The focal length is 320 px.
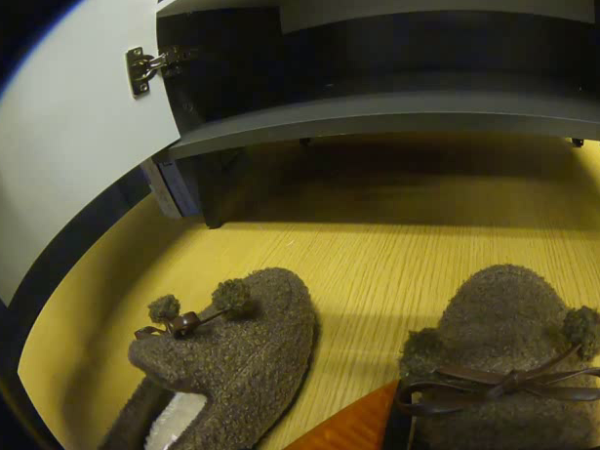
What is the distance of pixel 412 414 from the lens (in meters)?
0.088

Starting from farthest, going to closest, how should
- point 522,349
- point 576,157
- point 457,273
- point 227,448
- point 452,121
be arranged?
point 576,157 > point 457,273 > point 452,121 > point 227,448 > point 522,349

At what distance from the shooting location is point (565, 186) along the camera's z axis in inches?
9.59

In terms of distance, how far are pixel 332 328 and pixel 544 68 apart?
46.6 cm

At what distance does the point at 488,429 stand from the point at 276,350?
0.369 ft

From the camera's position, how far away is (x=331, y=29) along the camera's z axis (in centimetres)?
41.3

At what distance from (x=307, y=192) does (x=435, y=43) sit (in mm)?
308

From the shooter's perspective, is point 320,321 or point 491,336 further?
point 320,321

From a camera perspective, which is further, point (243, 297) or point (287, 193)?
point (287, 193)

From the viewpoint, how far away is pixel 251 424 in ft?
0.419

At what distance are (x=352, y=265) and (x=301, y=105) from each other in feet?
0.546

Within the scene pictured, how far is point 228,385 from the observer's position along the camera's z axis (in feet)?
0.424

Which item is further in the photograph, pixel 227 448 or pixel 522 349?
pixel 227 448

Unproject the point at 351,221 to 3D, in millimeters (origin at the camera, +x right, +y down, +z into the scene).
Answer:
(52, -4, 308)

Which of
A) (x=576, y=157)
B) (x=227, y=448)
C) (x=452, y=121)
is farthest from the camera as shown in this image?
(x=576, y=157)

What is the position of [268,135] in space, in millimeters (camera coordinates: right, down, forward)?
(-28, -76, 230)

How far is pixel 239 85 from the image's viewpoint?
0.381 m

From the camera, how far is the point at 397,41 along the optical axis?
0.381 metres

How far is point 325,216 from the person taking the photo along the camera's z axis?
32.9 cm

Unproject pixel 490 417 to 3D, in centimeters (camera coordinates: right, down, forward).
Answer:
(5.6, 7.4, 7.0)

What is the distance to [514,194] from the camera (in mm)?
262

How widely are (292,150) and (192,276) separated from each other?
1.049 ft

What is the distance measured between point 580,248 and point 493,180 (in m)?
0.147
